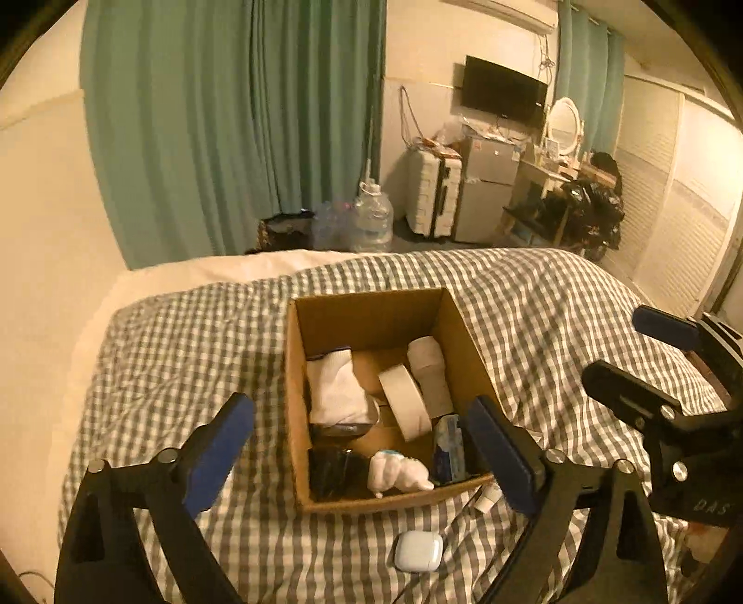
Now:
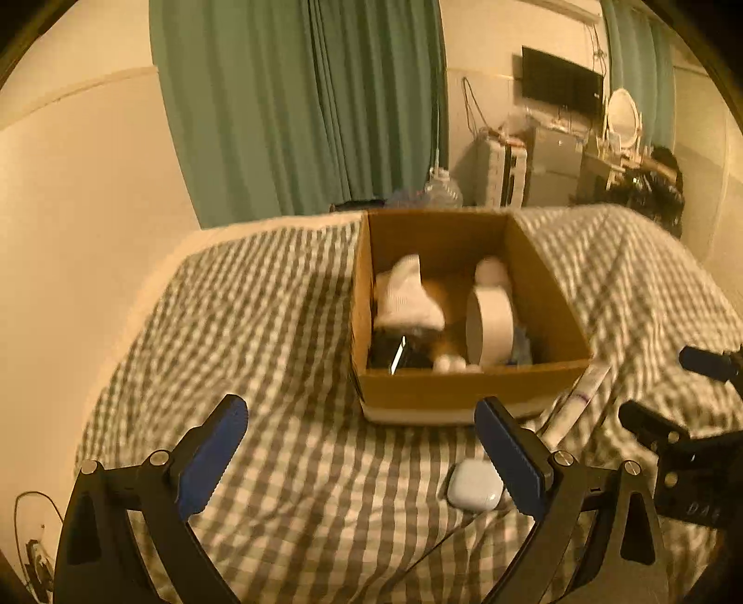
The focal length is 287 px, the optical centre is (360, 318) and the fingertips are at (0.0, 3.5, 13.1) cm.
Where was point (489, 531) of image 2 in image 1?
[432, 591]
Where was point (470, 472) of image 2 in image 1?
[412, 543]
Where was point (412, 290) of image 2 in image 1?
[344, 385]
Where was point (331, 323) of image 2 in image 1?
[268, 410]
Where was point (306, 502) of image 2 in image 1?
[281, 590]
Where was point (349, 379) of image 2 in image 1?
[292, 480]
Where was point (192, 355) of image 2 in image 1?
[141, 449]
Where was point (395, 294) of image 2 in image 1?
[328, 391]
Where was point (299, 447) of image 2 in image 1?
[264, 548]
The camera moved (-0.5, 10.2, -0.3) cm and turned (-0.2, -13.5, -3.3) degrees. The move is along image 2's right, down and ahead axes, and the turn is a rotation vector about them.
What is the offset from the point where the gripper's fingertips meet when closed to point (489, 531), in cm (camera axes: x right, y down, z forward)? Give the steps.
Match in image 1: (432, 591)
Lens distortion: too large to triangulate
Depth by eye ≈ 15.7 cm
Right of the camera ≈ 9.8 cm
Down from the camera ≈ 16.2 cm
From the fingertips = (right, down, depth) − fingertips = (9.8, 16.2, 15.7) − (0.0, 3.5, 13.1) = (9.8, 12.7, 2.6) cm
If I closed now, would that point be between the fingertips? no
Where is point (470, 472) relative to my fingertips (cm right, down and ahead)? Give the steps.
Match in image 1: (412, 543)
Lens distortion: too large to triangulate
Depth by eye ≈ 21.3 cm
Right of the camera ≈ 9.7 cm
Down from the camera ≈ 13.6 cm
From the fingertips = (right, down, depth) − fingertips = (9.7, 13.6, 21.3) − (0.0, 3.5, 13.1) = (9.7, 10.1, 8.2) cm
If I closed now, would that point be between the fingertips? no
